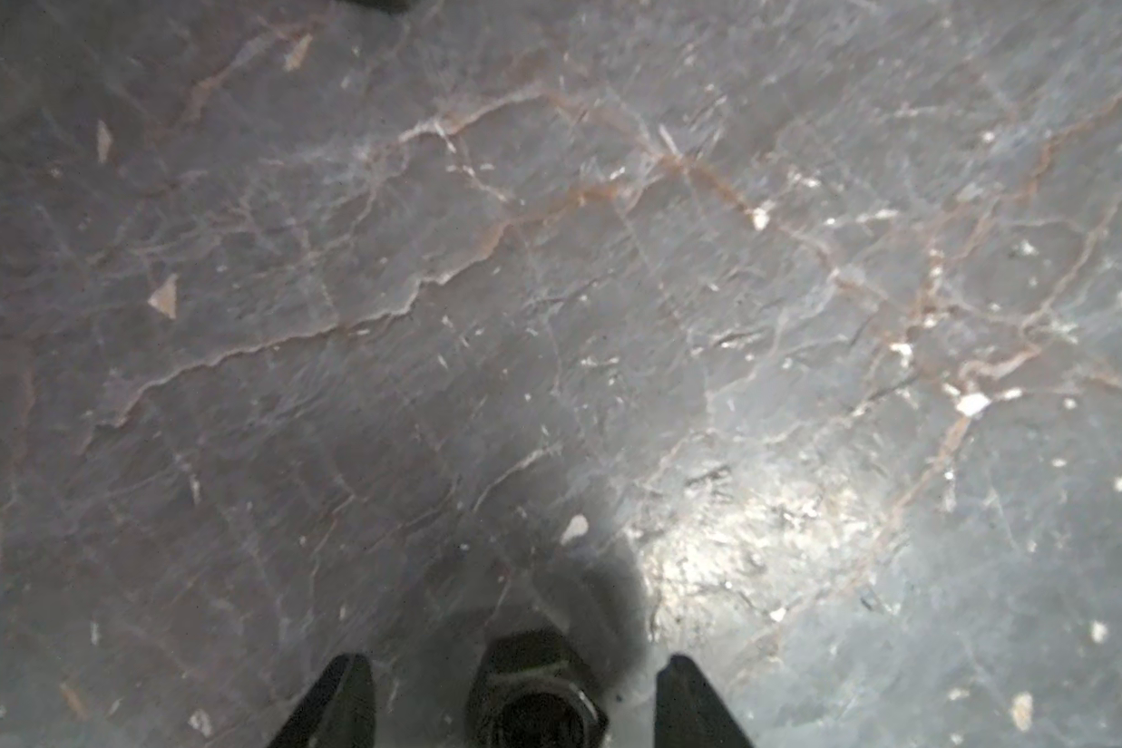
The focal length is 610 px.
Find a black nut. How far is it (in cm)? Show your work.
Pixel: (535, 719)
Endpoints: (468, 738), (593, 696)
Size in the image = sqrt((593 - 468)**2 + (738 - 696)**2) = 132 px
True size ~ 2.1 cm
Distance from the camera = focal length * true size / size in the image = 610 * 2.1 / 132 = 9.7 cm
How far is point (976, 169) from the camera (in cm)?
10.2
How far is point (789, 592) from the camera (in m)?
0.11
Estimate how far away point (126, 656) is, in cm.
10.2
